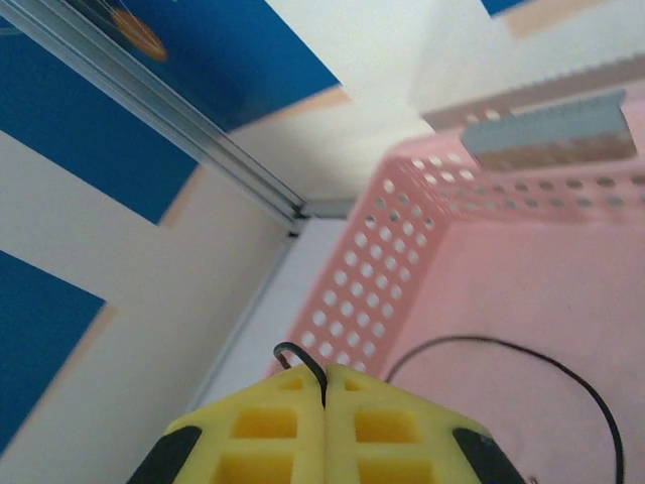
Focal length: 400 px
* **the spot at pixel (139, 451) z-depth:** 502 mm
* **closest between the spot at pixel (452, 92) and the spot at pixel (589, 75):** the spot at pixel (589, 75)
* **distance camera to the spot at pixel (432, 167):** 261 mm
